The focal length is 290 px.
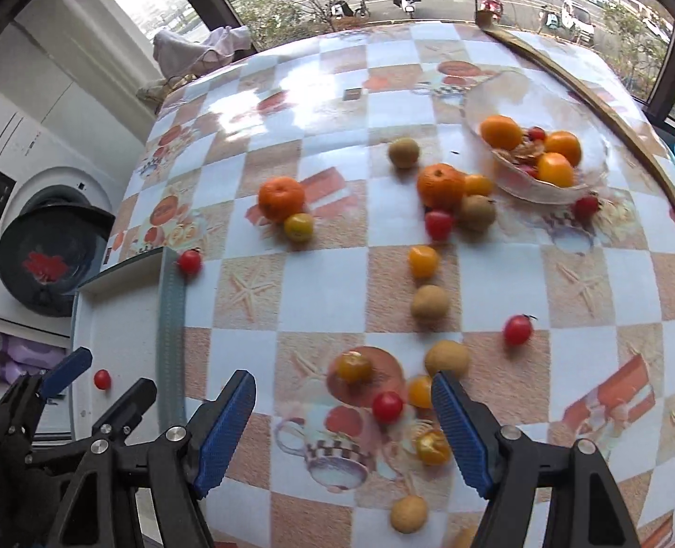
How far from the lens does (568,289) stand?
0.526ft

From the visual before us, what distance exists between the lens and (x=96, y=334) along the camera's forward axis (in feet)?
0.909

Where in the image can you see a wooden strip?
(633,138)

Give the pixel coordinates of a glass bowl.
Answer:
(586, 176)

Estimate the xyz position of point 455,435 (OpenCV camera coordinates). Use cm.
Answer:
(3.9, 5.3, 7.9)

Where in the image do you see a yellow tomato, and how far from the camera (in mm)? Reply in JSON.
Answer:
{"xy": [353, 366], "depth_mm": 170}

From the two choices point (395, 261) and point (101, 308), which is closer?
point (395, 261)

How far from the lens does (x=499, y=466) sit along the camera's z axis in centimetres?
5.6

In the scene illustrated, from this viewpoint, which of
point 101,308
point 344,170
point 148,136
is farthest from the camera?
point 148,136

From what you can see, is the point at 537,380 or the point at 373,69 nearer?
the point at 537,380

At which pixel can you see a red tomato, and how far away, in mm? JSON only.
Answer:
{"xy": [387, 406], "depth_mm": 158}

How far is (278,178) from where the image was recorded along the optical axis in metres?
0.222

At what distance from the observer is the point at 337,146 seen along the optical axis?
256 mm

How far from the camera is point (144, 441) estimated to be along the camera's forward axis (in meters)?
0.208

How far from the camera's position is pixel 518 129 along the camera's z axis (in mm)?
179

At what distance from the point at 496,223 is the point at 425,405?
13.9 cm

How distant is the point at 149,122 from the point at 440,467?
1255 mm

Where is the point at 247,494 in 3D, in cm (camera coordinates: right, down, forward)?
(-7.3, 17.3, 17.3)

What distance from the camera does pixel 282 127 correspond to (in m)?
0.289

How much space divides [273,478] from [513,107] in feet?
1.225

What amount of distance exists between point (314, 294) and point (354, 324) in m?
0.038
